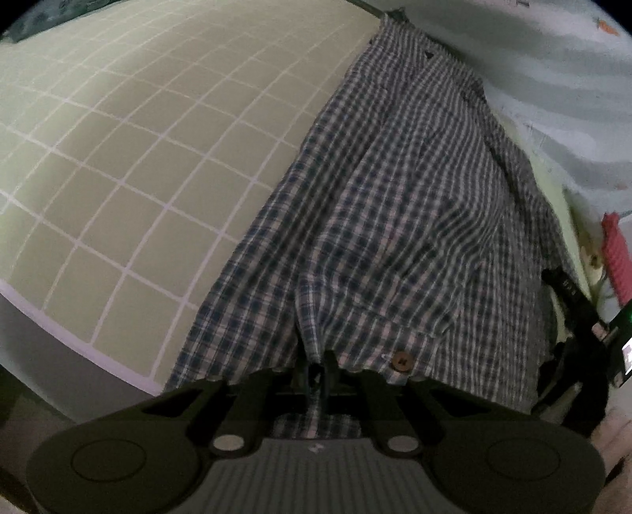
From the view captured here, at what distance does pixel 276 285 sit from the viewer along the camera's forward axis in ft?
0.51

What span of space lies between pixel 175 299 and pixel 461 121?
0.33m

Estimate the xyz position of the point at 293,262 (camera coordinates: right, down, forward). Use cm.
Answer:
(-1.1, -1.5, 16.5)

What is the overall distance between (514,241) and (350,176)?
23.1cm

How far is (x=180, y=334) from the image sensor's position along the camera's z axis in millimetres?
142

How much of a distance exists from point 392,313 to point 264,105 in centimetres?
18.7

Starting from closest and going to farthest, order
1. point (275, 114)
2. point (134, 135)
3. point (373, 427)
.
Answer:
point (373, 427), point (134, 135), point (275, 114)

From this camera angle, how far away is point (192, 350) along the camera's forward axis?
0.435 ft

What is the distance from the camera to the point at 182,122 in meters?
0.17

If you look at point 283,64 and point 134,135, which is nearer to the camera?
point 134,135

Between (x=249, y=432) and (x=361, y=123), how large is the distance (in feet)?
0.79

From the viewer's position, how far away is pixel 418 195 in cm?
19.8

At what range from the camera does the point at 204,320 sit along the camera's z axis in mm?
138

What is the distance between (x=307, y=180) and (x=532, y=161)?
1.796ft

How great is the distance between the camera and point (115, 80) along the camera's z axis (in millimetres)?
158

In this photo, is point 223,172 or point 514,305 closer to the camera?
point 223,172

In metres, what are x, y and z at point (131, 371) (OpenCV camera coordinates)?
(-0.093, 0.043, 0.127)

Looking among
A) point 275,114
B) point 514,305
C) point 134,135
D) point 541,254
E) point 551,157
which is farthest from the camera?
point 551,157

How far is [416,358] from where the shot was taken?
0.15 m

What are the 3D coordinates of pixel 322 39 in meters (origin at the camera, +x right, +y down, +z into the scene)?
(0.012, -0.310, 0.272)

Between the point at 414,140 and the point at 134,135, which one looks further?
the point at 414,140

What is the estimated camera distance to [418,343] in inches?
6.32

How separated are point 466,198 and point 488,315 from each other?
98 millimetres
